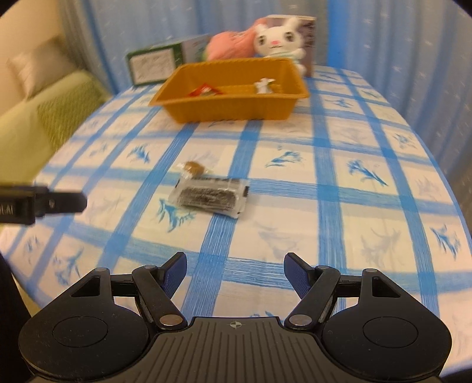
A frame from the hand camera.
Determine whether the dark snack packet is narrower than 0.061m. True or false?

true

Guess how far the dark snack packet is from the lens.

approximately 0.236m

